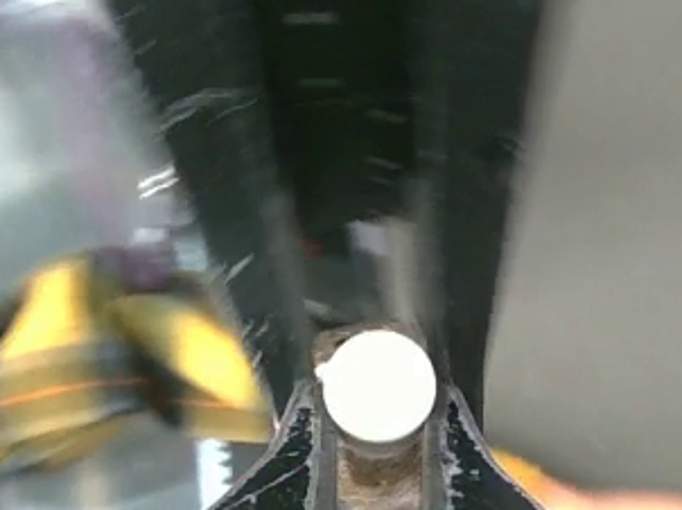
Which is farther away in this picture, the spot at x=141, y=294 or the spot at x=441, y=3?
spot at x=141, y=294

Does the gap between the lens and the spot at x=93, y=371 exceed 30 cm? Yes or no?
Yes.

What is the true 3D distance from the spot at x=254, y=434 to the spot at x=563, y=89? (Unit: centimeters) Leave out the unit.
30.2

what is distance of the spot at x=563, y=89 to the camera
(Unit: centimeters) Leave out the unit.
58.8

How far is the spot at x=247, y=190 from where the picture was taken? (Unit: centimeters) Leave out the unit.
14.8

From this vantage point, how far off is the spot at x=254, y=434? (Unit: centimeters) Leave out the unit.
52.7

Report the depth value at the spot at x=651, y=319. (Unit: centimeters) Leave out the unit.
50.3

